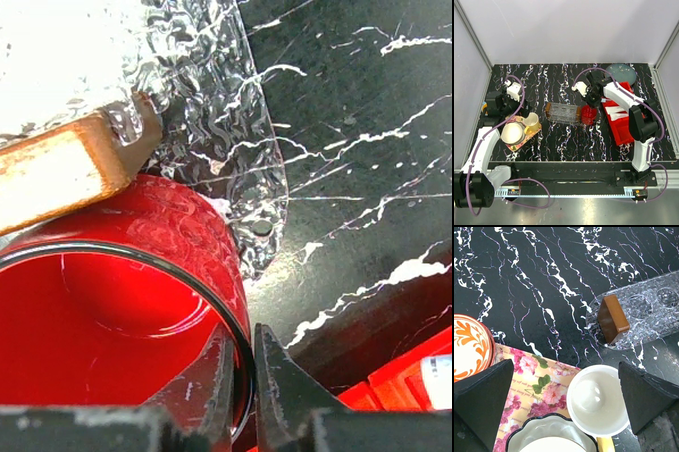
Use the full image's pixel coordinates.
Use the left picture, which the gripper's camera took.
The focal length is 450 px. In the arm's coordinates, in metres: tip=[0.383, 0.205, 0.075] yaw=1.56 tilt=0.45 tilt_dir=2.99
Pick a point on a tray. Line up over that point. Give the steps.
Tray: at (214, 102)
Going straight down, the gripper lands at: (246, 335)
Offset right in the image ≈ -0.009 m
Offset up in the image ≈ 0.069 m
Image right, in the arm's axes = (cos(yaw), sin(yaw)) = (cos(1.56), sin(1.56)) = (0.011, 1.000)
Image up, in the arm's axes = (-sin(yaw), cos(yaw)) = (-1.000, 0.011)
Move = offset right · image right + offset up · image up = -0.009 · (0.011, 1.000) + 0.069 · (-1.000, 0.011) = (-0.069, -0.008) m
Goal = tip + move = (0.383, 0.205) + (-0.069, -0.008) = (0.314, 0.197) m
Distance to move = √((-0.069)² + (-0.008)²) = 0.069 m
Lined up before moving (within 0.02 m)? 0.069 ≥ 0.02, so no
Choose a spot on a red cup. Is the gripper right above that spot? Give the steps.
Red cup: at (89, 330)
Going straight down, the gripper lands at: (246, 335)
Offset right in the image ≈ -0.065 m
Offset up in the image ≈ -0.019 m
Image right, in the arm's axes = (cos(yaw), sin(yaw)) = (cos(1.56), sin(1.56)) = (0.011, 1.000)
Image up, in the arm's axes = (-sin(yaw), cos(yaw)) = (-1.000, 0.011)
Move = offset right · image right + offset up · image up = -0.065 · (0.011, 1.000) + (-0.019) · (-1.000, 0.011) = (0.018, -0.065) m
Goal = tip + move = (0.383, 0.205) + (0.018, -0.065) = (0.401, 0.140) m
Distance to move = √(0.018² + (-0.065)²) = 0.067 m
Lined up (within 0.02 m)? 0.067 ≥ 0.02, so no
